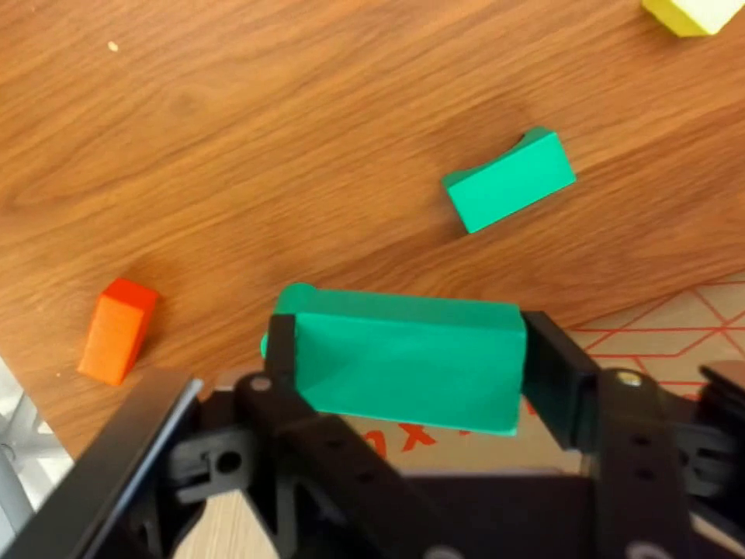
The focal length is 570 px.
If you pan a magnifier downward starting at the photo's top edge, which of the green arch block seen at (x=512, y=182) or the rectangular green block seen at (x=410, y=373) does it pass over first?
the green arch block
To push the green arch block seen at (x=512, y=182) aside, should the gripper travel along the left or right part of the frame?
right
